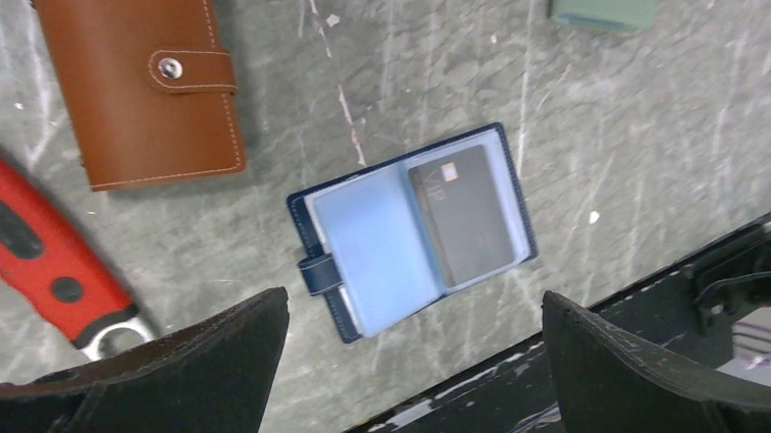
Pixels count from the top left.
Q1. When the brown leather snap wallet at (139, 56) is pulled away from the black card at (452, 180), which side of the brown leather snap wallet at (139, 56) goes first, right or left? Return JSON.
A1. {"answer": "left"}

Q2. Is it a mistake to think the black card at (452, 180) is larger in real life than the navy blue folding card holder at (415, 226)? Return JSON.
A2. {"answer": "yes"}

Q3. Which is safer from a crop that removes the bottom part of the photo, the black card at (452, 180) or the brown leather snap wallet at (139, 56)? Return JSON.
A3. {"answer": "the brown leather snap wallet"}

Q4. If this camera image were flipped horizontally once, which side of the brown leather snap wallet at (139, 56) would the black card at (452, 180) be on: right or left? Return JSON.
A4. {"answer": "left"}

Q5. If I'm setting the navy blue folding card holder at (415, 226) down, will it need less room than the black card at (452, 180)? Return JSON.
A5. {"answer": "no"}

